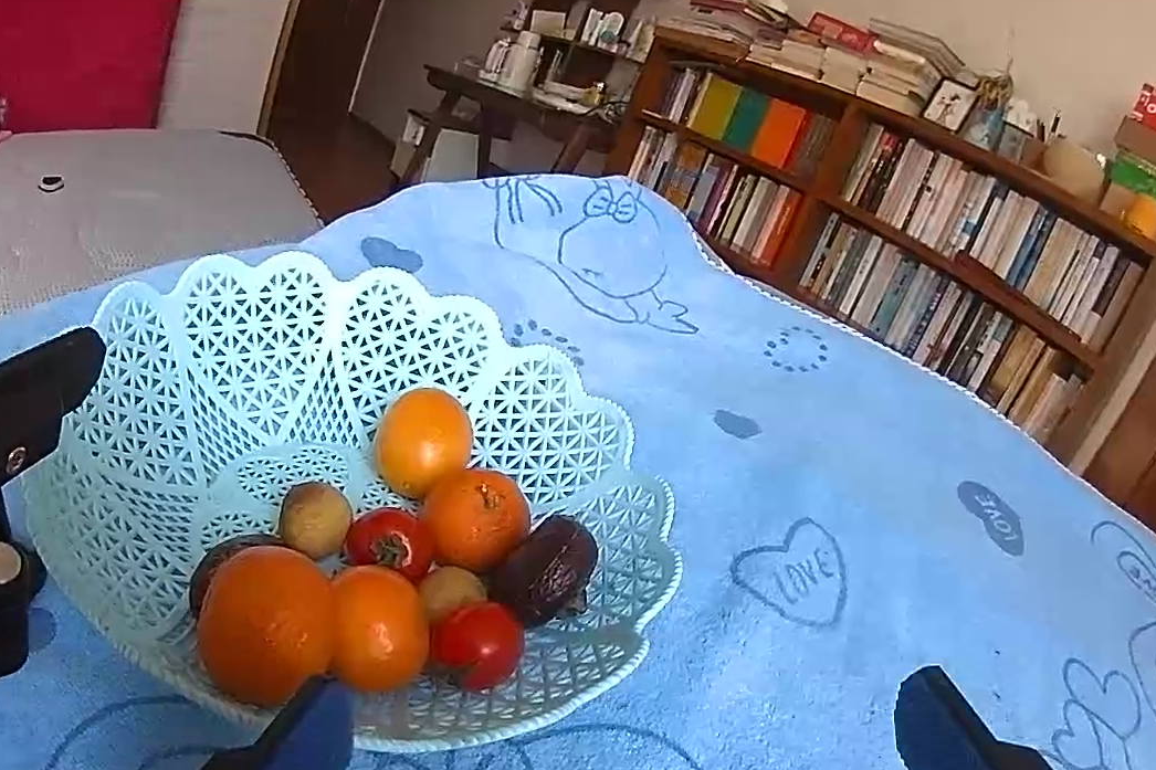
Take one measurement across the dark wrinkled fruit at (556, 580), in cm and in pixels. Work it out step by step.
Actual size ≈ 2.6 cm
Edge pixels: (520, 544), (580, 604)
Size in the image = √((580 - 520)² + (604 - 544)²) = 85 px
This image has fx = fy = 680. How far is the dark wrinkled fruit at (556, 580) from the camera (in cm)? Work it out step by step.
Depth = focal length × actual size / size in the image = 680 × 2.6 / 85 = 20.8 cm
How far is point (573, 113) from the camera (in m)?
1.925
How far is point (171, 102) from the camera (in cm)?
240.6
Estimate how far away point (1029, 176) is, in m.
1.121
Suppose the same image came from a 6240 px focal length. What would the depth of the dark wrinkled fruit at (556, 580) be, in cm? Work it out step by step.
Depth = focal length × actual size / size in the image = 6240 × 2.6 / 85 = 190.9 cm
